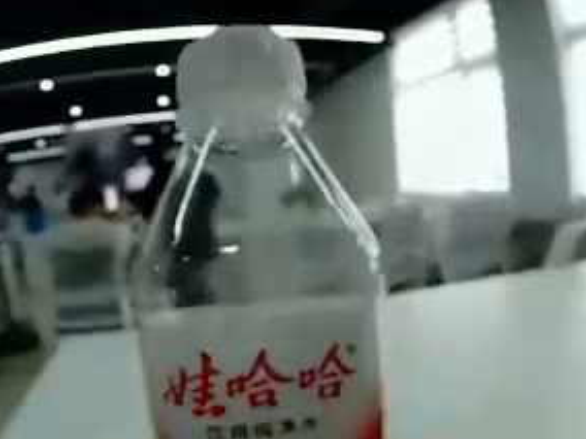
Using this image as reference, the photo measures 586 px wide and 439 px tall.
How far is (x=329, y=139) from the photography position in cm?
618.9

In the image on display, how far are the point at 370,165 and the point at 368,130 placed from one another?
1.400ft

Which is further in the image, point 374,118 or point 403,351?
point 374,118

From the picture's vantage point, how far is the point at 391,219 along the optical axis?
2782 millimetres

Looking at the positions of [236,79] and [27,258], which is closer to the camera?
[236,79]

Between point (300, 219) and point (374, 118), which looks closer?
point (300, 219)

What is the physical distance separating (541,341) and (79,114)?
5.39 m

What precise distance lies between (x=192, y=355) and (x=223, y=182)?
0.03 meters

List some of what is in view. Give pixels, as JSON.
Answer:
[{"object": "clear water bottle", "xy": [258, 254]}]

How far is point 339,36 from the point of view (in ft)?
13.86

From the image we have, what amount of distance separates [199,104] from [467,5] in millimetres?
3962

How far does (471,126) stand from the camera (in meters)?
3.49

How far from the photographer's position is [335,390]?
74mm

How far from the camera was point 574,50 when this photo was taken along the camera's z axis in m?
2.33

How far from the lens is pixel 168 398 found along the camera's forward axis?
7.5 centimetres

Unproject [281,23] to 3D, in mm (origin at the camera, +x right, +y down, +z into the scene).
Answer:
(-97, -1962, 4081)

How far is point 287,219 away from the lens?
3.29 inches

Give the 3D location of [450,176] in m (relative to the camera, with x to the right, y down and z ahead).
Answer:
(1.437, -0.414, 3.822)
